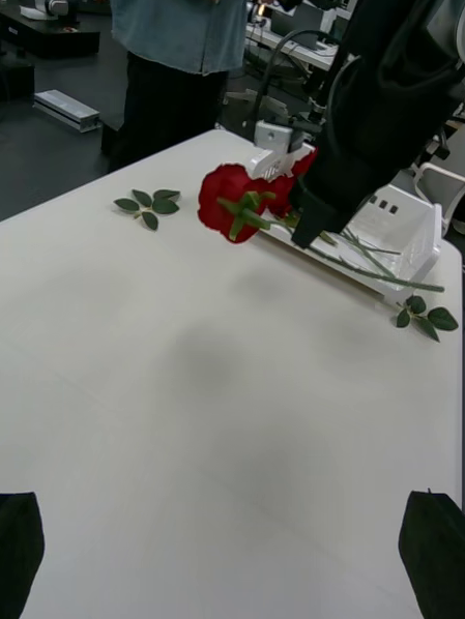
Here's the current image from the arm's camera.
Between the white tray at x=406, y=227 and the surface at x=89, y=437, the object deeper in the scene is the white tray at x=406, y=227.
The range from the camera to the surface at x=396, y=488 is 47.8 cm.
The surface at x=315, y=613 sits 36.2 cm from the camera.
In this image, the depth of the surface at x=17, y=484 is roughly 36.0 cm.
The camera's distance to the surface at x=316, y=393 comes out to 54.4 cm.
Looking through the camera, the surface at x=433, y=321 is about 75.0 cm away.
